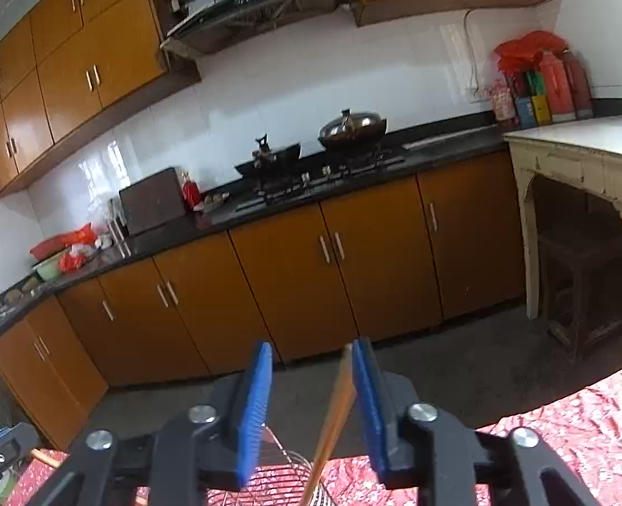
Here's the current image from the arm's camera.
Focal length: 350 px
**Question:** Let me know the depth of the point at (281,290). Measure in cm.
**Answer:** I'd say 141.3 cm.

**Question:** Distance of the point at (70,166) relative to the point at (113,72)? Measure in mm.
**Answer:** Estimated: 919 mm.

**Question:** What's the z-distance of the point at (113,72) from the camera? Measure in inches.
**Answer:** Roughly 51.4 in from the viewpoint.

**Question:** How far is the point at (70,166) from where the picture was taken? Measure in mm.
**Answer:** The camera is 1869 mm from the point at (70,166).

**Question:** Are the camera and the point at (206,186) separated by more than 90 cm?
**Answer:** Yes.

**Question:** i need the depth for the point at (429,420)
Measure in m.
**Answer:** 0.071 m or so.

